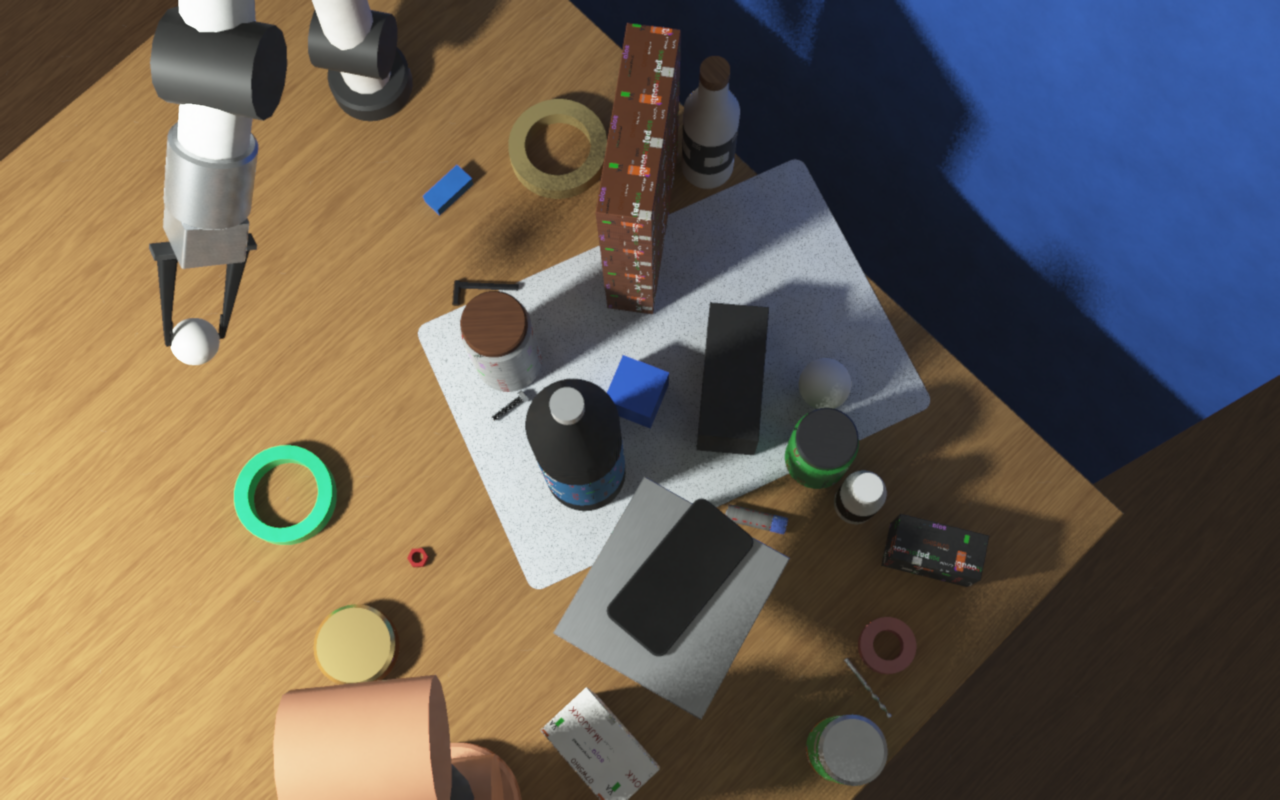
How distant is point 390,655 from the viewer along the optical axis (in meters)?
1.42

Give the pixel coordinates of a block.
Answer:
(448, 190)

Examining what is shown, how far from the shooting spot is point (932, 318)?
208.3 cm

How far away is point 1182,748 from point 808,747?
96.2cm

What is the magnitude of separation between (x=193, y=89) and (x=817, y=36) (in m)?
0.90

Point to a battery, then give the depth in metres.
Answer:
(757, 519), 1.460 metres

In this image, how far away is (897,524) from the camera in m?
1.41

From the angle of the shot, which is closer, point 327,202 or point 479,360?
point 479,360

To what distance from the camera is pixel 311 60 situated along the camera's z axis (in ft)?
4.90

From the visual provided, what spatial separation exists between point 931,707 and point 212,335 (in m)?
0.81

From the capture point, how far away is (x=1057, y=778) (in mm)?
2068

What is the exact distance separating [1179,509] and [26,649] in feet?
5.48

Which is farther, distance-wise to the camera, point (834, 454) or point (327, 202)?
point (327, 202)

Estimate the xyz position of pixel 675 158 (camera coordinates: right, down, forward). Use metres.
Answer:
(0.040, -0.273, 1.544)

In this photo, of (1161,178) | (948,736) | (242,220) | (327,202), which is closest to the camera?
(242,220)

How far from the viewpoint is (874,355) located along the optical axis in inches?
59.82

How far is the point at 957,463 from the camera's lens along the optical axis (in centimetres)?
149.0

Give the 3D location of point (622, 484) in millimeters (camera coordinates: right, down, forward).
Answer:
(-19, 91, 1477)

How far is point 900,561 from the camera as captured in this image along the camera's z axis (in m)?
1.41
